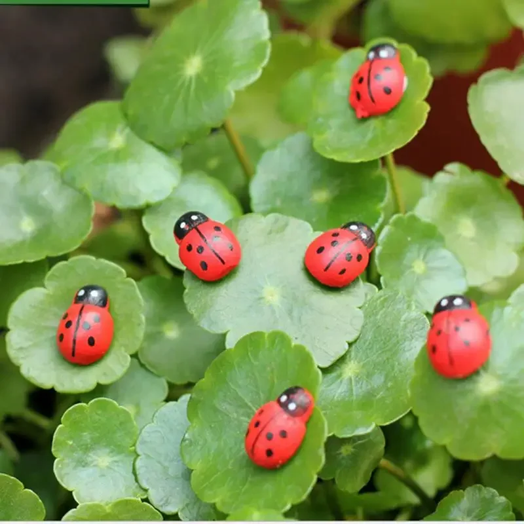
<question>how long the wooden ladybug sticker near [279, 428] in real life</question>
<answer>Roughly 0.012m.</answer>
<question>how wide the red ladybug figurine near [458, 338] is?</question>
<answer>Roughly 0.009m.</answer>
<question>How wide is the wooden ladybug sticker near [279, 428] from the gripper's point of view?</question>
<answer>Roughly 0.008m.</answer>
